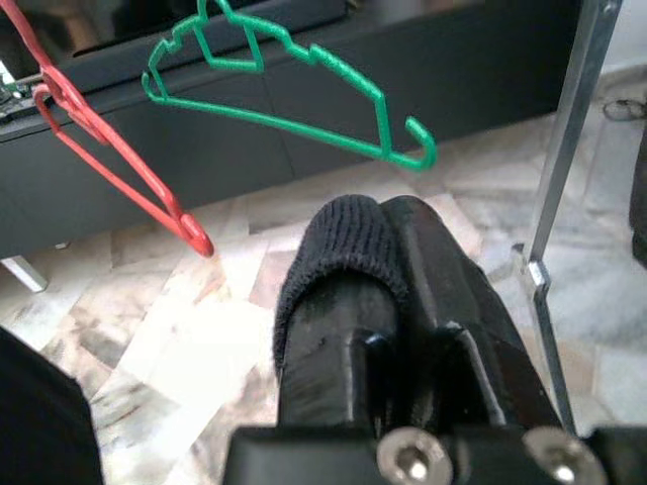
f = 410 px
| camera-to-point at x=548, y=351 distance | 67 centimetres |
| camera depth of the point at x=609, y=372 | 79 centimetres |
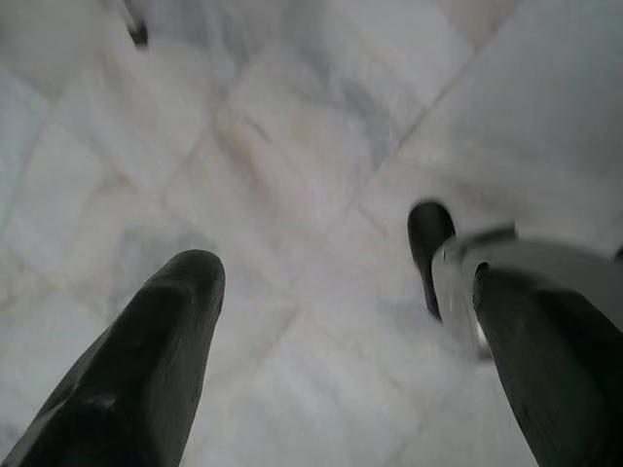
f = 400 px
| camera-to-point at x=313, y=31 distance | 62 centimetres |
| camera depth of the point at x=77, y=265 | 72 centimetres |
